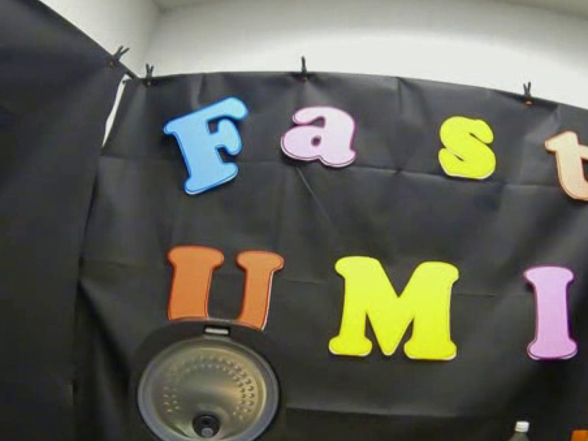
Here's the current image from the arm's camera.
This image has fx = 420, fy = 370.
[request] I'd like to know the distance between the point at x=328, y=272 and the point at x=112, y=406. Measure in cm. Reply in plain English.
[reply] Looks like 78.1 cm.
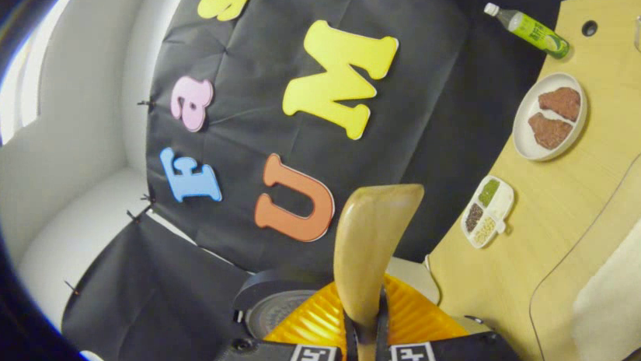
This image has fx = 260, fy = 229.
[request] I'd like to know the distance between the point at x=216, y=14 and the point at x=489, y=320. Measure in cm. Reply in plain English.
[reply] Looks like 134.4 cm.
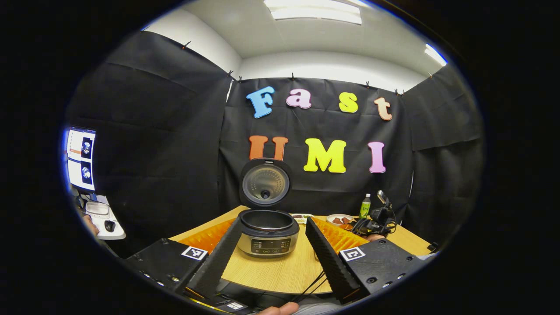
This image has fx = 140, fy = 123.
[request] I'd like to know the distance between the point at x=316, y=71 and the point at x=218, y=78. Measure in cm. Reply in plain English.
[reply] Looks like 118.2 cm.
